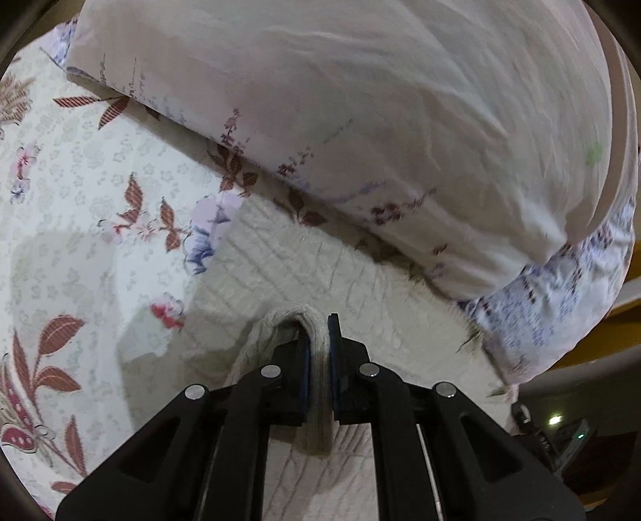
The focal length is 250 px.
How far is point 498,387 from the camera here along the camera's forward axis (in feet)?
1.147

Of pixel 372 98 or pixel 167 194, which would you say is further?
pixel 167 194

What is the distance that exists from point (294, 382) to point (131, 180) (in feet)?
0.444

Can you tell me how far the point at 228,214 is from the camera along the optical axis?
0.139 m

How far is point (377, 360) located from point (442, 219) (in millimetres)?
113

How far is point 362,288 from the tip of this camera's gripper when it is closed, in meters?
0.062

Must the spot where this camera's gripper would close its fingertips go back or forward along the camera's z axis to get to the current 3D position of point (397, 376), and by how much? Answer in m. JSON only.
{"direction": "back", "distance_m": 0.056}

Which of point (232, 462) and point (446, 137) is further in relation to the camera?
point (446, 137)

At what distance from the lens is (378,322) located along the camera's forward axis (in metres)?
0.185

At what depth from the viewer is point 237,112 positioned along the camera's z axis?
0.099m

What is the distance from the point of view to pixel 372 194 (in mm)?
136

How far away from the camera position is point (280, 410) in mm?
65

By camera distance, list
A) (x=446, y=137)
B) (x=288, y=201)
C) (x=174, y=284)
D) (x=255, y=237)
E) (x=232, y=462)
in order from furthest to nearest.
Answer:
(x=288, y=201) → (x=255, y=237) → (x=174, y=284) → (x=446, y=137) → (x=232, y=462)

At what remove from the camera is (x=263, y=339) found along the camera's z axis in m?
0.115

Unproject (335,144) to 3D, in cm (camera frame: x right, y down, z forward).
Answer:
(0.8, -5.5, 10.7)

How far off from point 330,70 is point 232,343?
0.133m

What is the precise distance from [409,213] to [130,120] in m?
0.196

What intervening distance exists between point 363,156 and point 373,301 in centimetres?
11.3

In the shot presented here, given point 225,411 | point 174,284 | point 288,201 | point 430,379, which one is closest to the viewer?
point 225,411

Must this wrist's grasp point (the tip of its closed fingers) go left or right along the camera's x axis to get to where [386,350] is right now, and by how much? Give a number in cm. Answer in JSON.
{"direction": "right", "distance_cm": 5.4}

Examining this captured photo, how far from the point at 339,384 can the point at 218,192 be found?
0.124 m

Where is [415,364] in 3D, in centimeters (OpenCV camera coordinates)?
(8.9, 9.4, 20.1)

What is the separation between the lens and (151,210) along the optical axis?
11.1 centimetres

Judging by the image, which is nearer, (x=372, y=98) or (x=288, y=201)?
(x=372, y=98)

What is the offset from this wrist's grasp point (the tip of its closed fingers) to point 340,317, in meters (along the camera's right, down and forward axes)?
(0.015, 0.002, 0.032)

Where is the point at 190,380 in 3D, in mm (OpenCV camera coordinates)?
(-65, 60, 103)

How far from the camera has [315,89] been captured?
83mm
